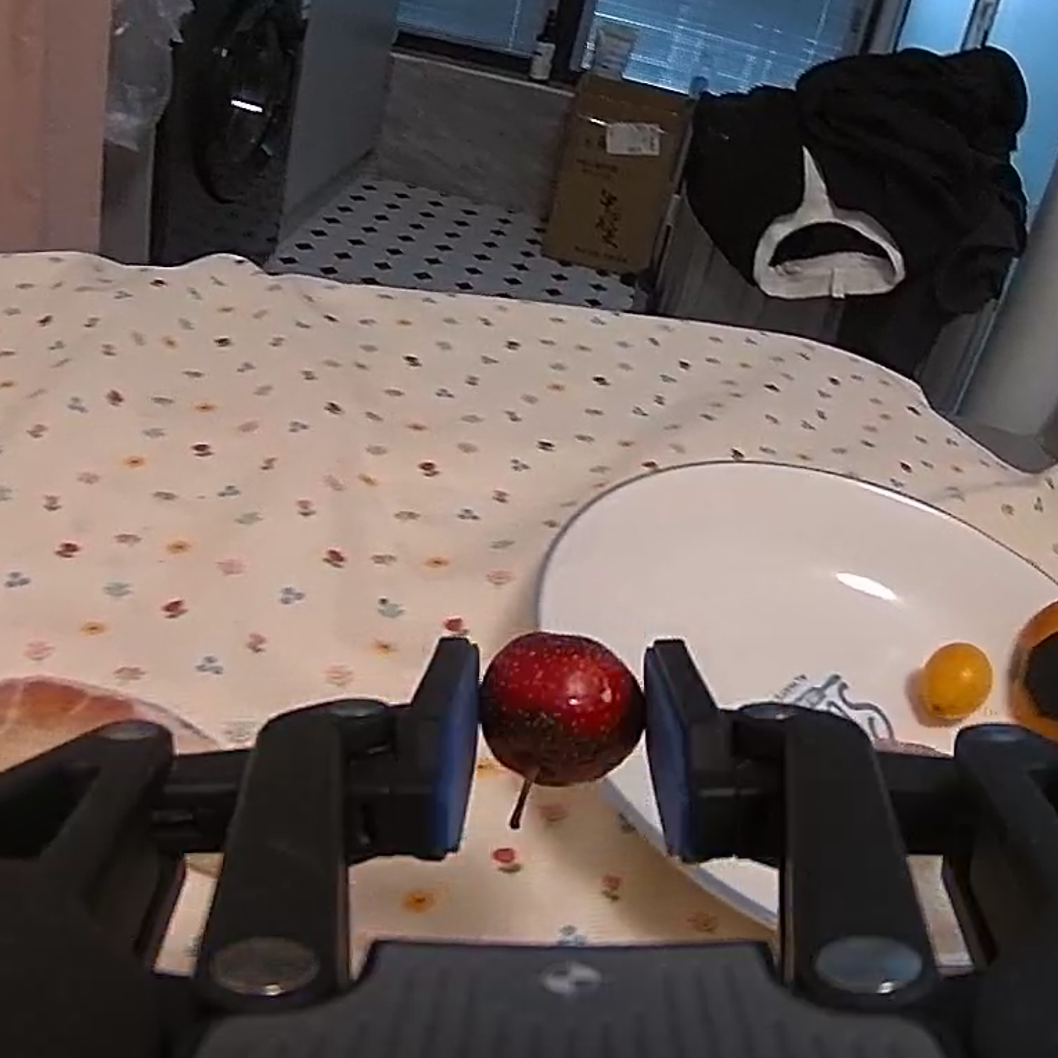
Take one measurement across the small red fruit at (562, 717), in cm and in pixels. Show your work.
Real size ≈ 2.2 cm
Edges: (535, 632), (584, 782)
Size in pixels = sqrt((584 - 535)^2 + (782 - 632)^2) = 158 px
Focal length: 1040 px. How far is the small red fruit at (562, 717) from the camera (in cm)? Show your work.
Distance from the camera = focal length * real size / size in pixels = 1040 * 2.2 / 158 = 14.5 cm
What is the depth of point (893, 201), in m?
1.152
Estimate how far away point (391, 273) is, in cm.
227.1
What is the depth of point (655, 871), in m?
0.249
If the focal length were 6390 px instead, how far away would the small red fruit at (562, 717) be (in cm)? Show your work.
Distance from the camera = focal length * real size / size in pixels = 6390 * 2.2 / 158 = 89.0 cm
